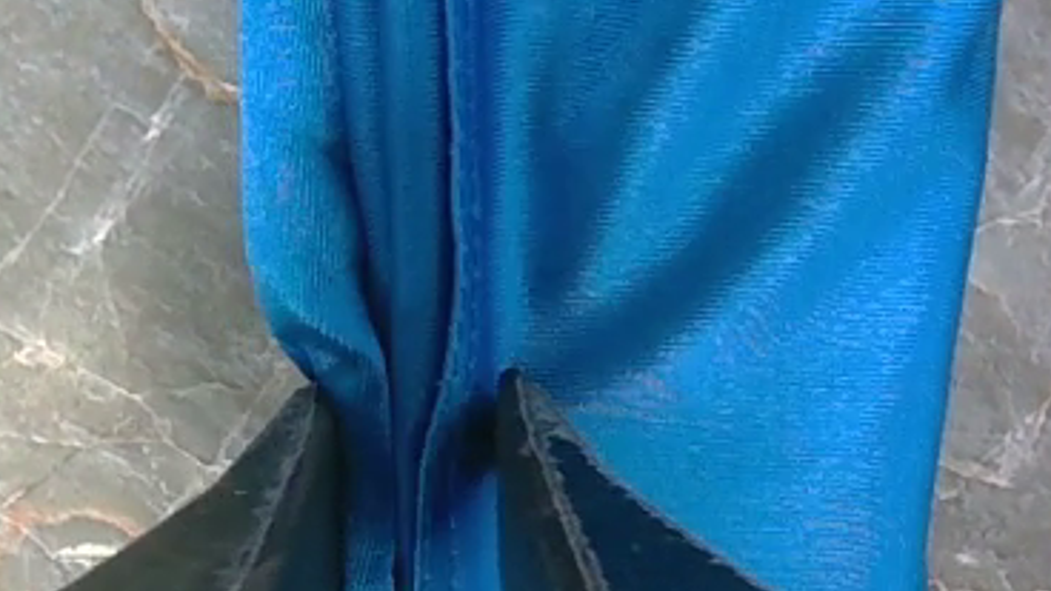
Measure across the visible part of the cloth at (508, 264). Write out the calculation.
Real size: about 8.6 cm
Edges: (252, 264), (963, 264)
Apparent size = 963 - 252 = 711 px
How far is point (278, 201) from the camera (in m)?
0.136
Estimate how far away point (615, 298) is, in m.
0.145
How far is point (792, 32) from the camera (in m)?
0.138
